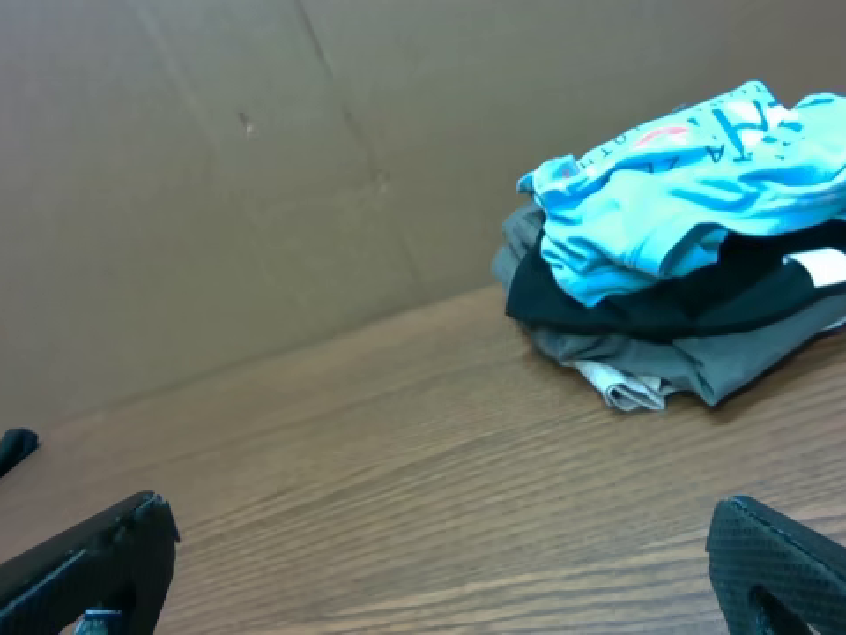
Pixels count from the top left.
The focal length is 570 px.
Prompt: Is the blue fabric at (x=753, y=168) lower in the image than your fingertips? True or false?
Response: False.

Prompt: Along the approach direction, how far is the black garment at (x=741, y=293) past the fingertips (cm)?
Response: Close to 25.1 cm.

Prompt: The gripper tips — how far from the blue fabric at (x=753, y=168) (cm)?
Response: Roughly 33.9 cm.

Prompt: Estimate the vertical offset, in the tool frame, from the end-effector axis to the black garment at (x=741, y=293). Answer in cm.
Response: Move 6.1 cm down.

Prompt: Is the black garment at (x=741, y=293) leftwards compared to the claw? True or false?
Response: False

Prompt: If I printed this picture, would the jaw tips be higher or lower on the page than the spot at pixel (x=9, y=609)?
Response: In the picture, the jaw tips appear higher than the spot at pixel (x=9, y=609).

